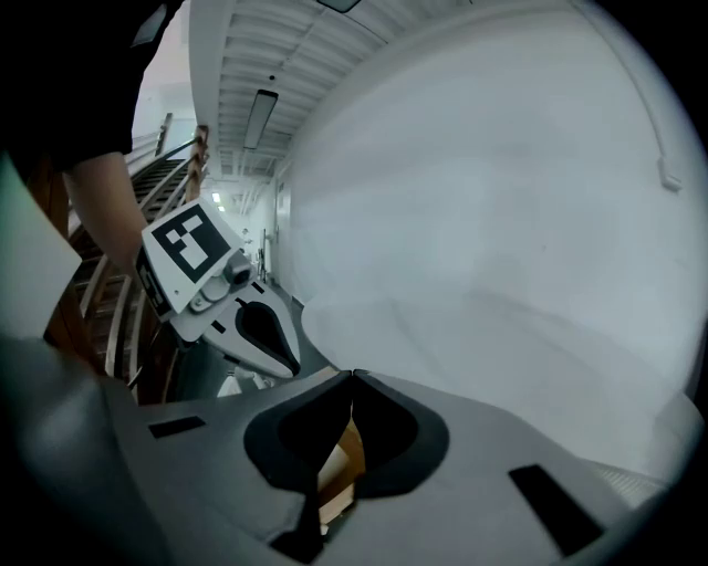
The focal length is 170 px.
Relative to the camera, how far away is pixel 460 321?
25.01 inches

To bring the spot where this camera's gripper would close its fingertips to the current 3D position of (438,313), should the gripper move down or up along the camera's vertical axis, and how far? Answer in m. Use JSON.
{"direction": "down", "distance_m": 0.082}

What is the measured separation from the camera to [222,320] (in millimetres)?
130

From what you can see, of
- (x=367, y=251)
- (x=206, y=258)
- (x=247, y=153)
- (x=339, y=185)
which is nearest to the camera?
(x=206, y=258)

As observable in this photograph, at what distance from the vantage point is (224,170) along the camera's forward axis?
8.253ft

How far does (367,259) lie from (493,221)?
2.357ft

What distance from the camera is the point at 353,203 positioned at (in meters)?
1.107

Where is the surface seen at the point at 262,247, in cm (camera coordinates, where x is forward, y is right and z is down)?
(301.5, -185.7, -74.1)

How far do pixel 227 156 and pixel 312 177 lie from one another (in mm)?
2401

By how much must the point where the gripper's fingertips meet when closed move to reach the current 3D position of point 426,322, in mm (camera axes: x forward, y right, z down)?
(668, 353, 135)

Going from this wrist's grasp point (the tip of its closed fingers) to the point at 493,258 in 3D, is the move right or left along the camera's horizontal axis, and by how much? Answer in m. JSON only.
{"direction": "right", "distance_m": 0.523}

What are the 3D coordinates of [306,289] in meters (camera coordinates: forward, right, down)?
(1.909, -0.578, 0.057)

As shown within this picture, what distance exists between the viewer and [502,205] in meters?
0.459

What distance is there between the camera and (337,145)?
1169mm

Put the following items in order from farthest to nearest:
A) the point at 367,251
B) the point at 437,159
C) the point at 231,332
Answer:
the point at 367,251 → the point at 437,159 → the point at 231,332

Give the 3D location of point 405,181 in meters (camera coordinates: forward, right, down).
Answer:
(0.769, 0.256, -0.535)

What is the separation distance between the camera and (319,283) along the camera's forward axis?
5.385 ft

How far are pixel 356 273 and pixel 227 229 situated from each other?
41.03 inches

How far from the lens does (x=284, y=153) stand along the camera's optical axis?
226.0 centimetres

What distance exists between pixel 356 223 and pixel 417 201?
1.548 feet

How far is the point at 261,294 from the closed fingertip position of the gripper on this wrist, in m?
0.131

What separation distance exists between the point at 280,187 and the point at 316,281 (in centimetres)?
205.8

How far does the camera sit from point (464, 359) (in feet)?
1.981

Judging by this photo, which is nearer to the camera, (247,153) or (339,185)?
(339,185)

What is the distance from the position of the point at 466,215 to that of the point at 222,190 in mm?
5136

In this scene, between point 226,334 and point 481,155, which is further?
point 481,155

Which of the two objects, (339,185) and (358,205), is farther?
(339,185)
